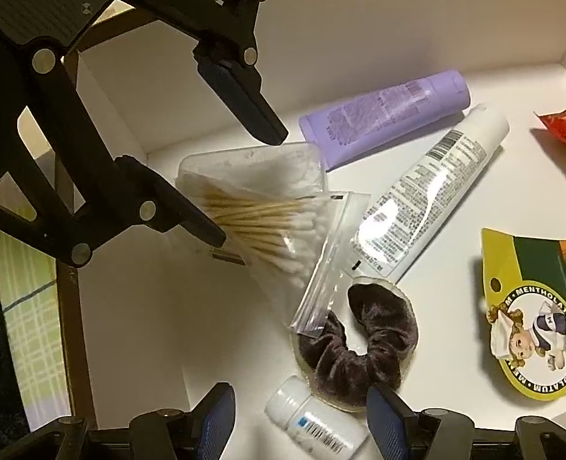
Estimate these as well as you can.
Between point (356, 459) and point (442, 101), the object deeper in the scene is point (442, 101).
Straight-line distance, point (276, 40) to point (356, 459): 23.0 centimeters.
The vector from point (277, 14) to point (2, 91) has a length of 16.4 centimeters.
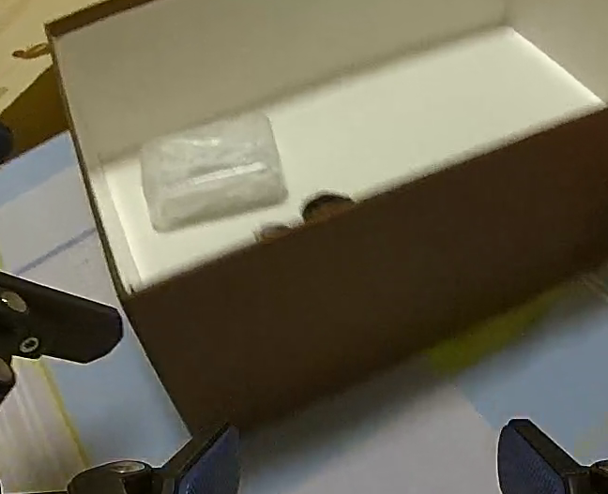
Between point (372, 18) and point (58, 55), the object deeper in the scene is point (372, 18).
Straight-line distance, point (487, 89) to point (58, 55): 28.9 centimeters.
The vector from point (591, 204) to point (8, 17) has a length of 135.7 centimeters.
